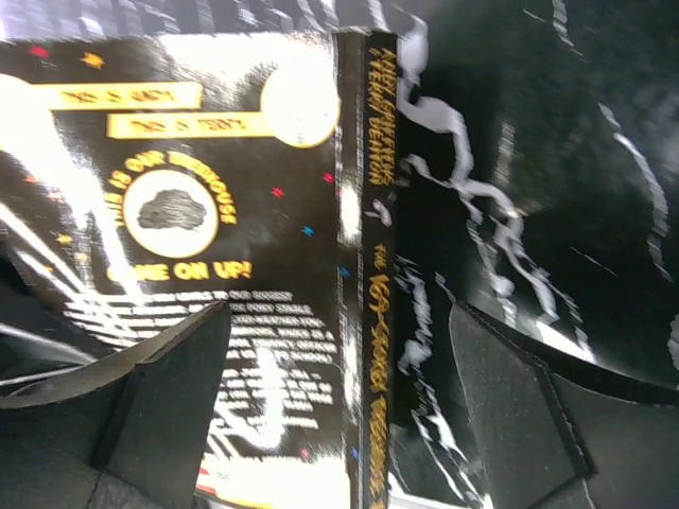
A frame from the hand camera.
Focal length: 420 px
larger camera distance the surface at (485,408) or the surface at (112,22): the surface at (112,22)
larger camera distance the surface at (501,453) or the surface at (162,120): the surface at (162,120)
viewer distance to the surface at (222,144): 13.2 centimetres
estimated depth of the surface at (597,225): 13.0 centimetres
the surface at (468,392) distance from lens: 13.0 centimetres
